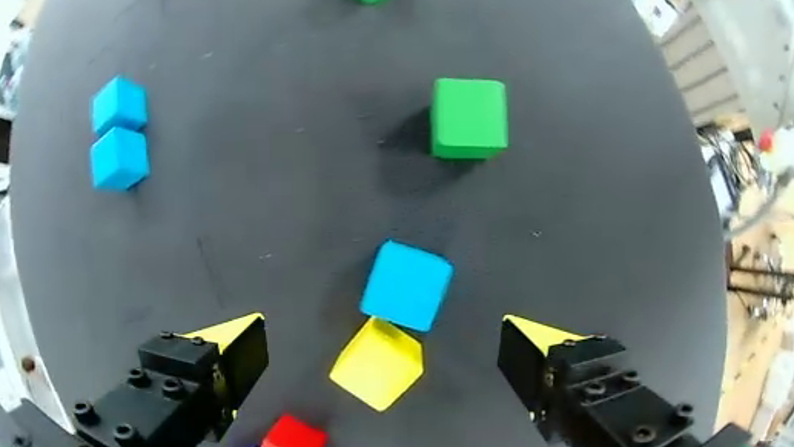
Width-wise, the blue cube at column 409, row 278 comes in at 0.031 m.
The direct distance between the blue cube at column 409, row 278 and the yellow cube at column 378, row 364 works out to 0.040 m.
